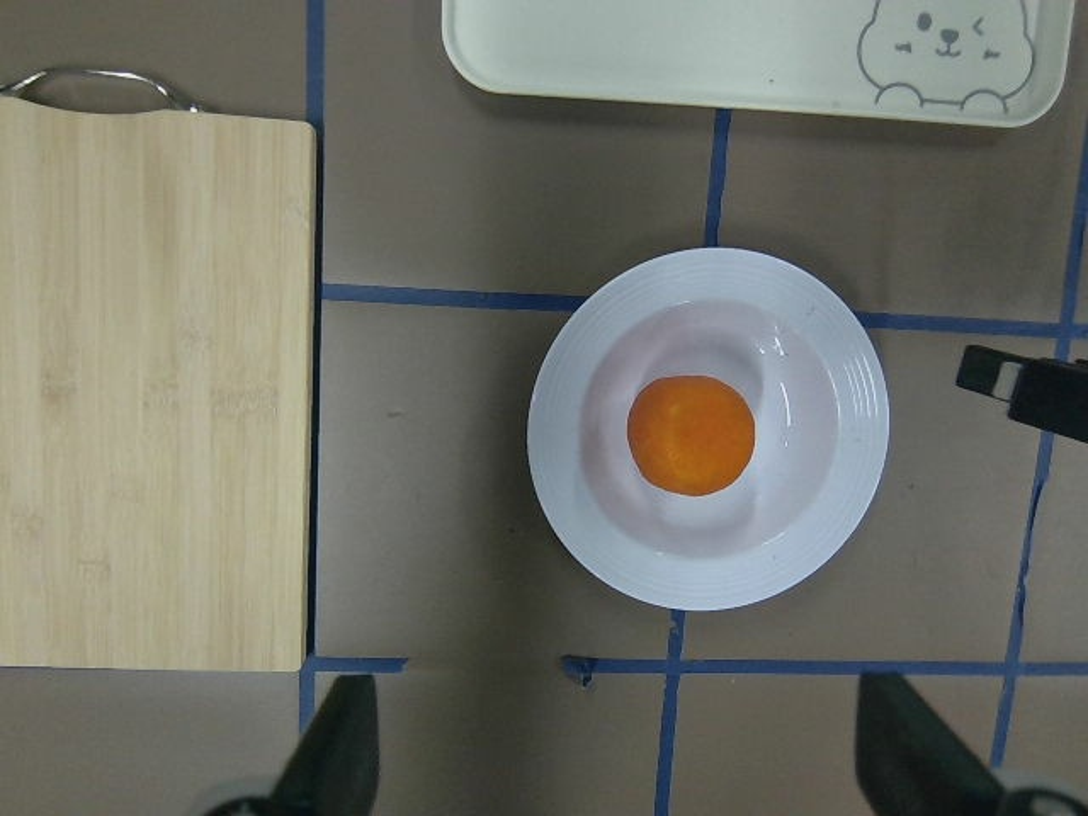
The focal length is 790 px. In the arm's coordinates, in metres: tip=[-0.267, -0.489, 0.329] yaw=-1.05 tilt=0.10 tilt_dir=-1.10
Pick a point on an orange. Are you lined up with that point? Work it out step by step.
Orange: at (689, 424)
Going straight down, the gripper lands at: (518, 439)
Offset right in the image ~ 0.091 m
Offset up in the image ~ 0.016 m
Image right, in the arm's axes = (cos(yaw), sin(yaw)) = (cos(-1.05), sin(-1.05)) = (0.498, -0.867)
Image up, in the arm's axes = (-sin(yaw), cos(yaw)) = (0.867, 0.498)
Move = offset right * image right + offset up * image up = 0.091 * (0.498, -0.867) + 0.016 * (0.867, 0.498) = (0.059, -0.071) m
Goal = tip + move = (-0.267, -0.489) + (0.059, -0.071) = (-0.208, -0.560) m
Length of the move = sqrt(0.059**2 + (-0.071)**2) = 0.092 m
Lined up (within 0.02 m)? 0.092 >= 0.02, so no
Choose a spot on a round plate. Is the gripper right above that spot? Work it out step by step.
Round plate: at (742, 318)
Going straight down, the gripper lands at: (518, 439)
Offset right in the image ~ 0.138 m
Offset up in the image ~ 0.073 m
Image right, in the arm's axes = (cos(yaw), sin(yaw)) = (cos(-1.05), sin(-1.05)) = (0.498, -0.867)
Image up, in the arm's axes = (-sin(yaw), cos(yaw)) = (0.867, 0.498)
Move = offset right * image right + offset up * image up = 0.138 * (0.498, -0.867) + 0.073 * (0.867, 0.498) = (0.132, -0.083) m
Goal = tip + move = (-0.267, -0.489) + (0.132, -0.083) = (-0.135, -0.572) m
Length of the move = sqrt(0.132**2 + (-0.083)**2) = 0.156 m
Lined up (within 0.02 m)? 0.156 >= 0.02, so no
